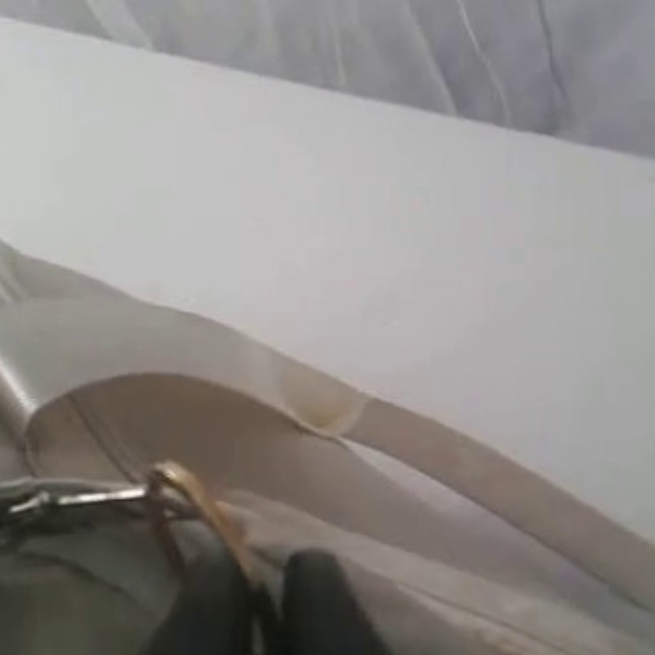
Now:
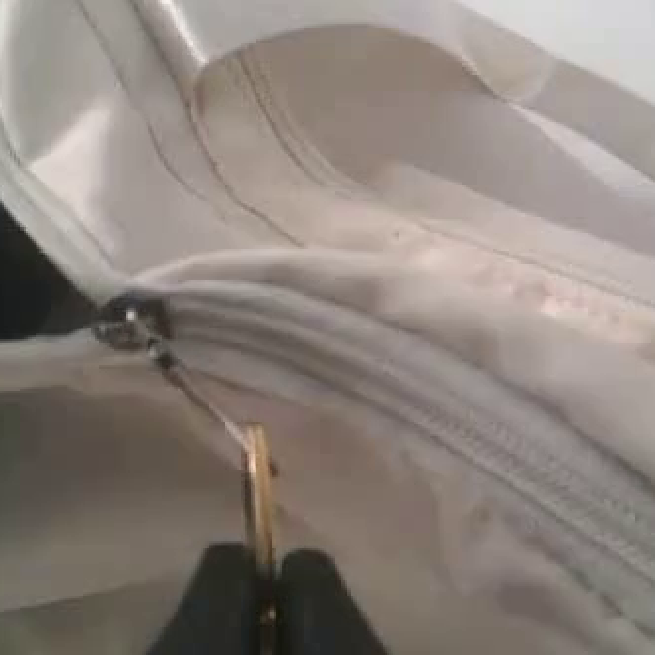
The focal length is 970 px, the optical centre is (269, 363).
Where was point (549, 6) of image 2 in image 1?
[371, 347]
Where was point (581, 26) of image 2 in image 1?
[398, 363]
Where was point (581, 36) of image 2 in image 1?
[399, 371]
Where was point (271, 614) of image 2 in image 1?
on the gripper
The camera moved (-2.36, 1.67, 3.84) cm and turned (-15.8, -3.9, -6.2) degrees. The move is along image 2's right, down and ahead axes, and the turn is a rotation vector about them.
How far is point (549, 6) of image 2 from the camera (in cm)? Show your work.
In image 1: (371, 347)
Lens distortion: small
Corrected for the turn = (371, 347) rotated by (15.8, 3.9, 6.2) degrees = (461, 86)
Disparity in x = 461 - 549 = -88 px
Pixels from centre = 461 - 269 = 192 px
Depth = (focal length * move right - pixels from centre * move ahead) / disparity = (970 * (-2.36) - 192 * 3.84) / (-88) = (-2289.2 - 737.28) / (-88) = -3026.48 / (-88) = 34.4 cm
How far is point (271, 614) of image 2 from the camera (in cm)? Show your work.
In image 1: it moves with the camera, so can't triangulate
Estimated depth ≈ 10.1 cm
